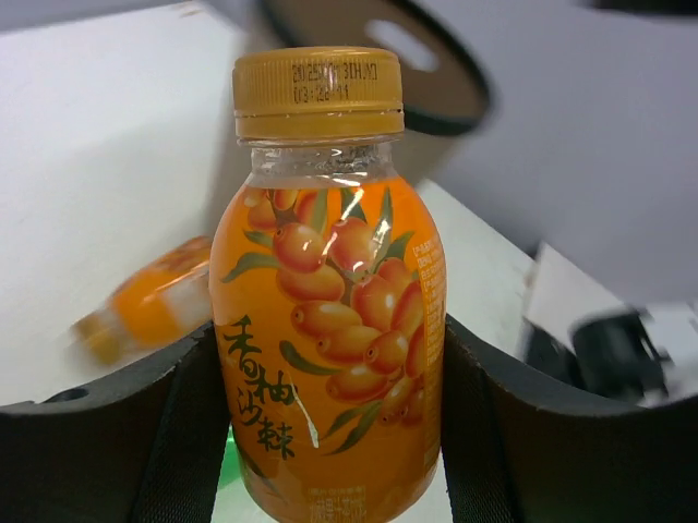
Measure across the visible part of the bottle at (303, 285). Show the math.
Actual size: about 5.6 cm
Edge pixels: (209, 285), (444, 285)
Apparent size = 444 - 209 = 235 px
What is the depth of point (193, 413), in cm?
10.0
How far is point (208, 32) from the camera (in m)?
0.642
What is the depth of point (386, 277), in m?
0.091
